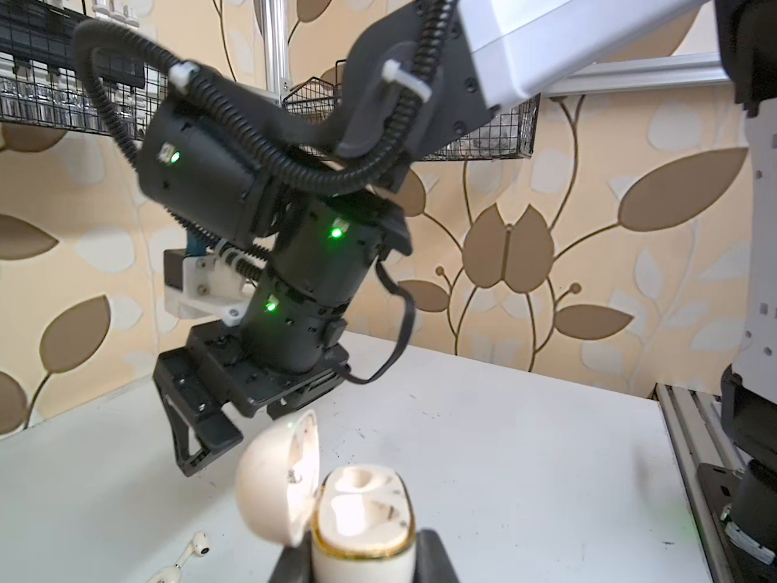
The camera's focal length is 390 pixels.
<question>Is the white earbud at (168, 575) lost if only the left half of the frame is kept?</question>
<answer>no</answer>
<question>Dragging both straight at the camera, does the white earbud at (168, 575) reach it before the lid at (277, 469)?</question>
<answer>no</answer>
